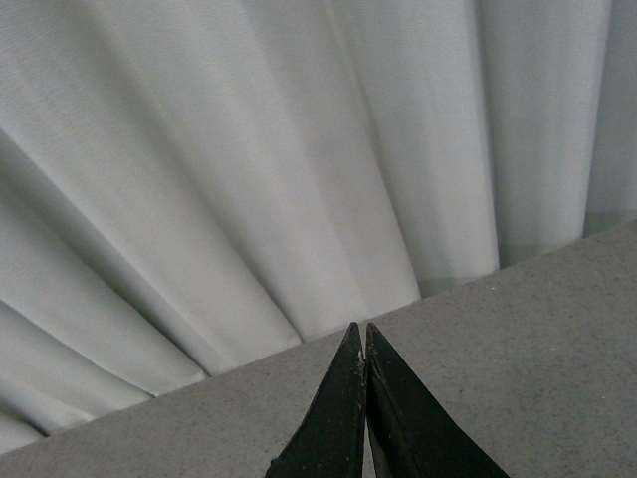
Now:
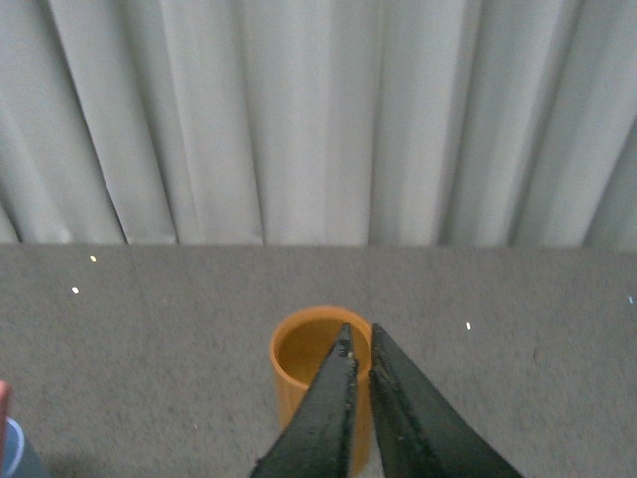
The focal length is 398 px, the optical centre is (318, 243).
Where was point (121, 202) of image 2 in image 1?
[128, 373]
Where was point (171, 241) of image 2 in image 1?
[200, 378]
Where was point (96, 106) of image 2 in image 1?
[40, 311]
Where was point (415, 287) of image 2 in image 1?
[507, 350]
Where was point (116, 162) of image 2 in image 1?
[99, 346]
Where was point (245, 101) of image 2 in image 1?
[211, 221]
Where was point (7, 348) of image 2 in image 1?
out of view
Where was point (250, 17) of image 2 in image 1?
[168, 123]
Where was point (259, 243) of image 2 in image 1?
[297, 344]
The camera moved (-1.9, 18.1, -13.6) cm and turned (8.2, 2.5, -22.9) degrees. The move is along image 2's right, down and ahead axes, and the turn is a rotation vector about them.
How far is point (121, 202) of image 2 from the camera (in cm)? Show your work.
In image 1: (128, 373)
Lens distortion: small
Corrected for the turn = (128, 373) rotated by (-8.2, -2.5, 22.9) degrees = (47, 346)
Shift in y = 346 − 202 = 144 px
Pixels from centre = 346 − 243 = 103 px
Depth = (focal length × move down − pixels from centre × move ahead) / shift = (398 × 18.1 − 103 × (-13.6)) / 144 = (7203.8 − (-1400.8)) / 144 = 8604.6 / 144 = 59.8 cm
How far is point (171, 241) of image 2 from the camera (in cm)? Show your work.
In image 1: (200, 378)
Lens distortion: small
Corrected for the turn = (200, 378) rotated by (-8.2, -2.5, 22.9) degrees = (116, 381)
Shift in y = 381 − 241 = 140 px
Pixels from centre = 381 − 243 = 138 px
Depth = (focal length × move down − pixels from centre × move ahead) / shift = (398 × 18.1 − 138 × (-13.6)) / 140 = (7203.8 − (-1876.8)) / 140 = 9080.6 / 140 = 64.9 cm
